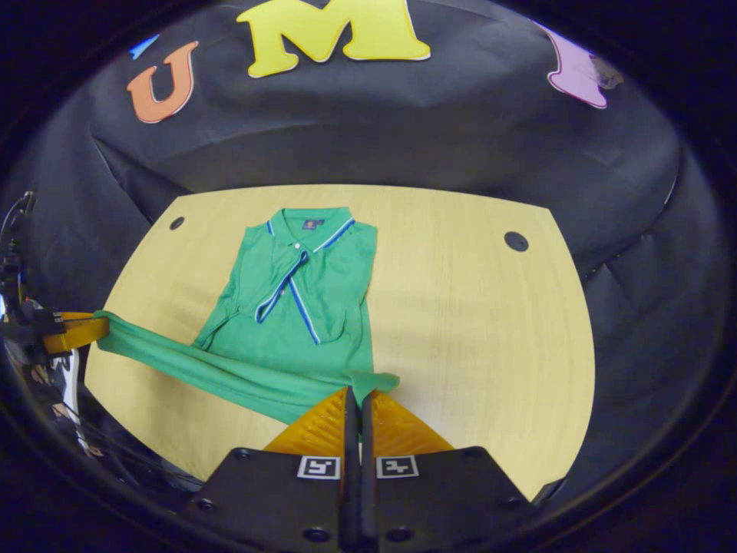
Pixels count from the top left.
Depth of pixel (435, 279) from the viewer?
The depth is 15.4 in.

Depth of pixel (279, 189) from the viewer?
The depth is 22.7 in.

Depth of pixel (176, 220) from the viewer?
The depth is 21.6 in.

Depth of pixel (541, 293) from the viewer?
The depth is 14.2 in.

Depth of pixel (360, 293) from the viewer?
The depth is 14.9 in.

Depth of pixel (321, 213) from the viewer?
The depth is 19.6 in.

